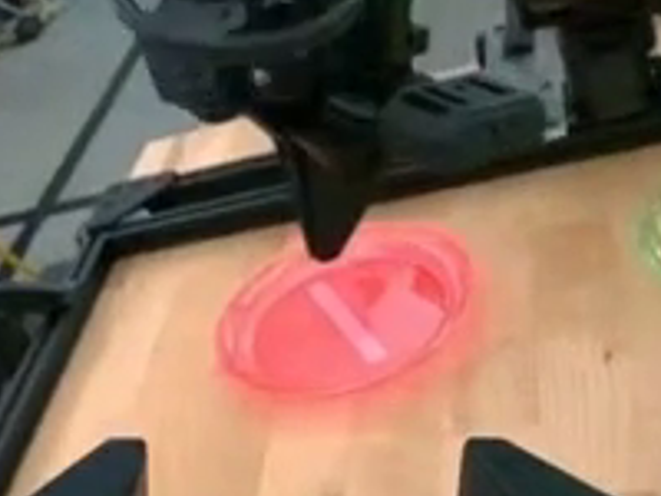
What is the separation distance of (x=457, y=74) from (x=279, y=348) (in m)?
0.273

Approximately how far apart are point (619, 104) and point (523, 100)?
1.041ft

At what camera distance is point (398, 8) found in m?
0.414

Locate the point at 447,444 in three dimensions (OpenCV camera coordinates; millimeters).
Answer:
(56, 96, 525)

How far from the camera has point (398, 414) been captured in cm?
55.5

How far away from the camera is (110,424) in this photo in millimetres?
621

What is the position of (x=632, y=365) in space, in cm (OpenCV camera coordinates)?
(14.4, 5.7, 53.1)

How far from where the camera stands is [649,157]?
67.9cm

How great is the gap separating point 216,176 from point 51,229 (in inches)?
91.77

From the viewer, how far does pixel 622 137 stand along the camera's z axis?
690 mm

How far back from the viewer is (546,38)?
0.694m

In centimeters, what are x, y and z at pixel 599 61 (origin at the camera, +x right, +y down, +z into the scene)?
(16.0, -11.2, 67.8)

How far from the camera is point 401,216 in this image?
2.333 feet

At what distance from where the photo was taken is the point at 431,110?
389 mm

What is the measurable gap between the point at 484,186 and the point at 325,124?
0.997ft

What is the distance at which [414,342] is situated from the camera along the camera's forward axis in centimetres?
59.8
